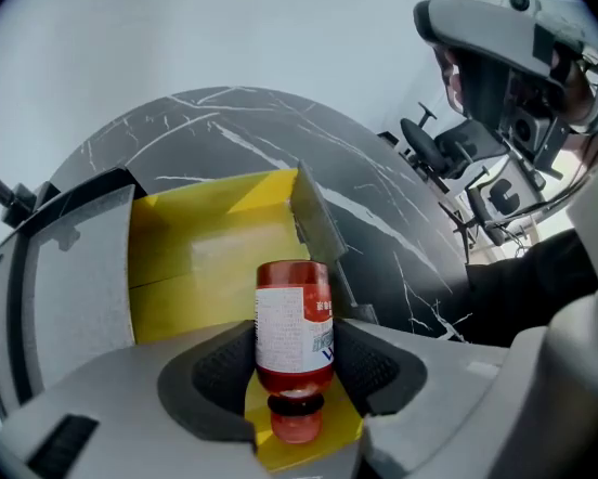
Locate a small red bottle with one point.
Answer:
(295,323)

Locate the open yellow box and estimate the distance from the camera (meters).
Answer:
[210,250], 0.135 meters

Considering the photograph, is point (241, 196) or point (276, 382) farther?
point (241, 196)

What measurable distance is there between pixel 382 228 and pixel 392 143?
1800mm

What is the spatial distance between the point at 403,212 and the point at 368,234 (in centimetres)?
7.8

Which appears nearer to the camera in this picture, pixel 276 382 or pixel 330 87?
pixel 276 382

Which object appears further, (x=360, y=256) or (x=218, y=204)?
(x=360, y=256)

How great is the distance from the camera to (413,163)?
1.118 metres

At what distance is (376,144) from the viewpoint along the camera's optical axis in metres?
0.261

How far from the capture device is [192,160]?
0.171 meters

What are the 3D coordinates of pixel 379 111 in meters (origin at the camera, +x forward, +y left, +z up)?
(1.033, -0.652, 1.027)

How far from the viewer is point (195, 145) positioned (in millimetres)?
182

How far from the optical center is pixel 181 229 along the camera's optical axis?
0.132 metres

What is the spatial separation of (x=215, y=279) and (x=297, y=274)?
8.3cm

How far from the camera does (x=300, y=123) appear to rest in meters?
0.240

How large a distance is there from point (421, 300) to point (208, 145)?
1.086ft

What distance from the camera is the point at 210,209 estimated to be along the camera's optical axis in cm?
13.3

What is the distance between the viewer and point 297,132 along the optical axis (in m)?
0.226

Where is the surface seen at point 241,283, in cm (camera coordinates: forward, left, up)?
(13.1, 4.9, -3.7)
